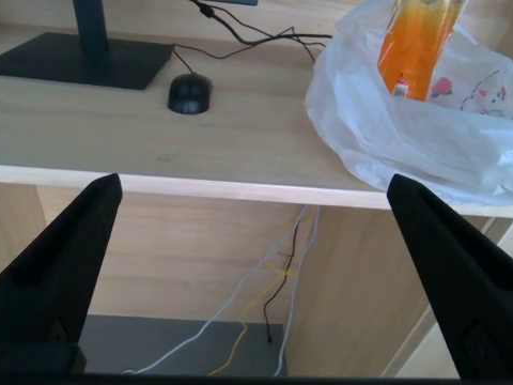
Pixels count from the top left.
Passing an item from the spot of the mouse to the spot of the bottle at x=422, y=21, which image direction does it move: right or left?
Answer: right
Imagine showing someone this image flipped left-to-right; which object would they see farther left, the bottle at x=422, y=21 or the mouse?
Answer: the bottle
Would a gripper nudging the bag at x=480, y=142 straight to the image's vertical midline push it right or left?
Answer: left
